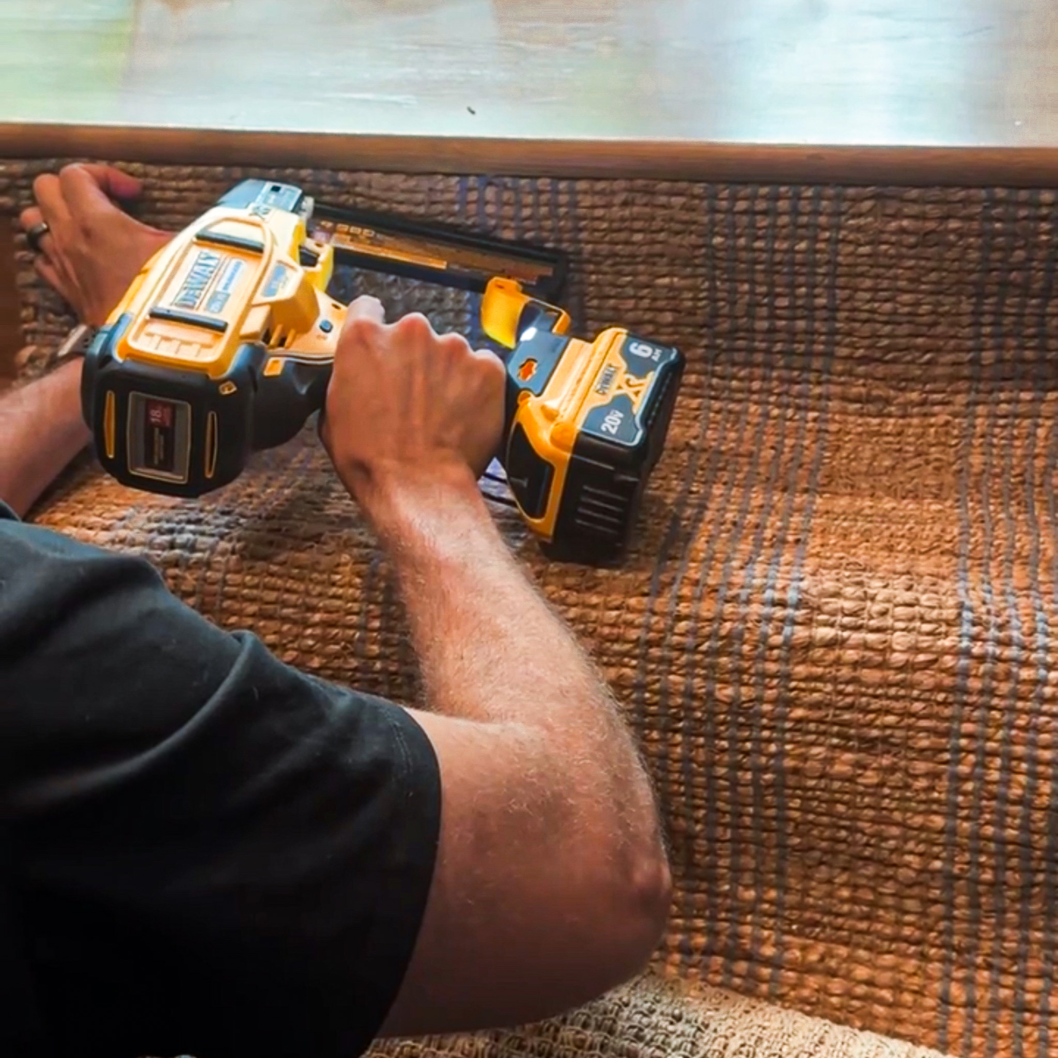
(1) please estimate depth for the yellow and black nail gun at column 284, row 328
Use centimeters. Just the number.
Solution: 101.1
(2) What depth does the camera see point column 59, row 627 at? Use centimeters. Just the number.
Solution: 72.5
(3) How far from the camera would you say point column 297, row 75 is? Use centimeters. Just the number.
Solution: 120.0
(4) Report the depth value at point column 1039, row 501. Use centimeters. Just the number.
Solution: 105.8
